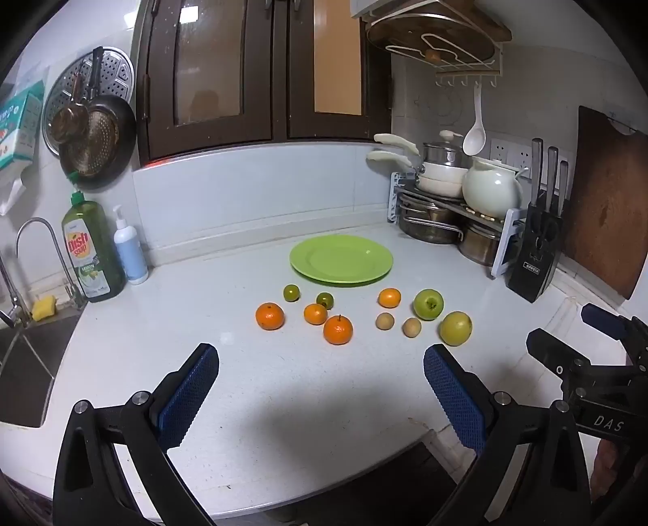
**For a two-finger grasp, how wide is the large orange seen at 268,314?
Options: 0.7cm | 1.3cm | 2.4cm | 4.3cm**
4.3cm

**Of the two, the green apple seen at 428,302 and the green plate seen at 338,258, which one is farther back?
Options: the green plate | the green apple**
the green plate

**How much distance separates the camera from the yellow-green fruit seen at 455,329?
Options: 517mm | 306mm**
306mm

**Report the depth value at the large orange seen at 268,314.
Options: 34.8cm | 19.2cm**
34.8cm

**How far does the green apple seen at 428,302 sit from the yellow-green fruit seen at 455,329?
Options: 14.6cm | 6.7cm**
6.7cm

